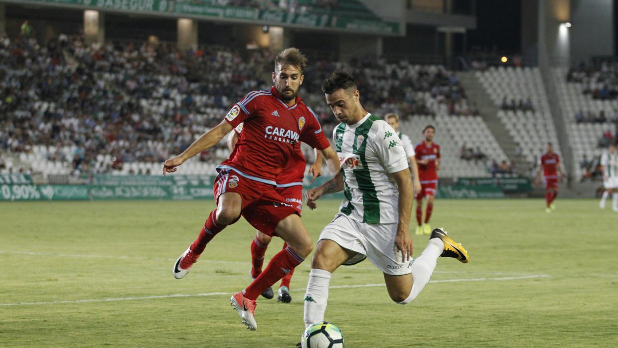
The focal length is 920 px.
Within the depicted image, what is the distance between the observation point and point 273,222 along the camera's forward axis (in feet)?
27.5

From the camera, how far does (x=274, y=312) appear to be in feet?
29.5

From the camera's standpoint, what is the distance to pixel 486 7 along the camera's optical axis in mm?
60438

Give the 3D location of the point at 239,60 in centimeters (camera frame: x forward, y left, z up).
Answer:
(4719, 354, 582)

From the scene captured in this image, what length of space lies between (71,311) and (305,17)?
136 ft

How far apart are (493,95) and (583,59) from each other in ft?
29.8

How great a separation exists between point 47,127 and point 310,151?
12046 mm

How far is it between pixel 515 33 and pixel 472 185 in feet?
60.9

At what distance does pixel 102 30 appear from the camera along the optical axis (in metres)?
44.3

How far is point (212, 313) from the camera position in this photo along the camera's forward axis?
8867mm

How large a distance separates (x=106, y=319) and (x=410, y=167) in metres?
14.5

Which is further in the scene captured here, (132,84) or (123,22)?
(123,22)

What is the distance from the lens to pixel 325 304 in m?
6.75

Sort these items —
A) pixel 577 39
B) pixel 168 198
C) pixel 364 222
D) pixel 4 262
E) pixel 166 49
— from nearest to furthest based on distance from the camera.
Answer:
pixel 364 222
pixel 4 262
pixel 168 198
pixel 166 49
pixel 577 39

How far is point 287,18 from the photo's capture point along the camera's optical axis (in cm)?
4822

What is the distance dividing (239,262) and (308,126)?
18.7 feet

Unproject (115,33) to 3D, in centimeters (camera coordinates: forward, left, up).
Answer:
(5150, 1085, 786)

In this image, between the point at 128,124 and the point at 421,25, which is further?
the point at 421,25

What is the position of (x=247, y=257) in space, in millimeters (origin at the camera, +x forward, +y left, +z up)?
(14961, 1002, -1359)

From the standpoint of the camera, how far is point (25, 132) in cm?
3641

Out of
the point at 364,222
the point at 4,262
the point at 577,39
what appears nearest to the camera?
the point at 364,222

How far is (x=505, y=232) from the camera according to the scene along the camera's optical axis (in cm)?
2156

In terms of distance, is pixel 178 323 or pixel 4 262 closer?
pixel 178 323
